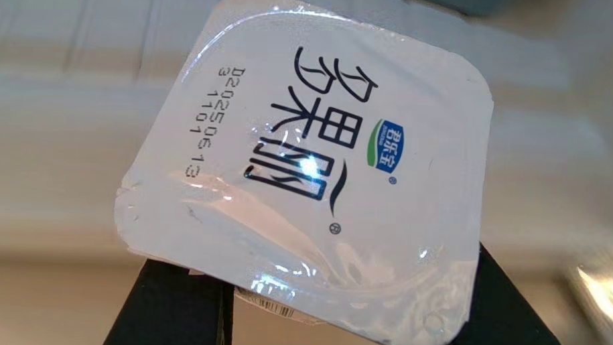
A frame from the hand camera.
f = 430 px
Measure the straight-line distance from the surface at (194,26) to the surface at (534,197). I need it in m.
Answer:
That's roughly 0.17m.
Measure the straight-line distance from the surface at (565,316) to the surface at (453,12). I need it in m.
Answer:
That's roughly 0.16m.
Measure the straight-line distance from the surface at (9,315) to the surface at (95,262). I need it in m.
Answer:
That's roughly 0.04m.
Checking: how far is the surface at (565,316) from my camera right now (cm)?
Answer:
It's roughly 22cm from the lens.
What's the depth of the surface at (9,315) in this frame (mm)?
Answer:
Approximately 170mm.
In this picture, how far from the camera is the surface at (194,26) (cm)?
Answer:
Roughly 20cm.
